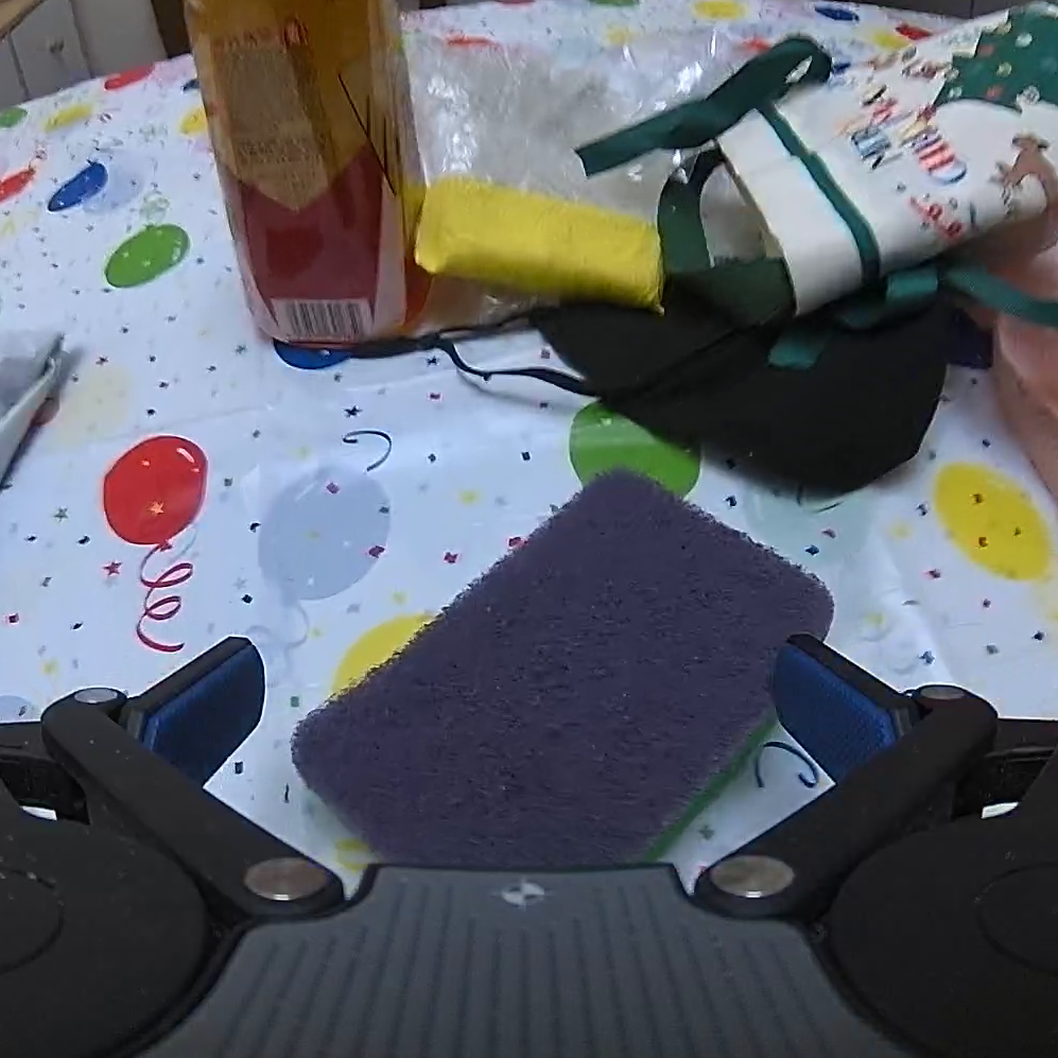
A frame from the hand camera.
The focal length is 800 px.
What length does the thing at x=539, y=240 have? Looks like 8.8 centimeters.
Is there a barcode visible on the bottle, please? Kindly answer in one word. Yes
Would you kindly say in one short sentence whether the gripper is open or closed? The gripper is open.
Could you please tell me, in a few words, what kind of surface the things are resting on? A table with a balloon-patterned tablecloth
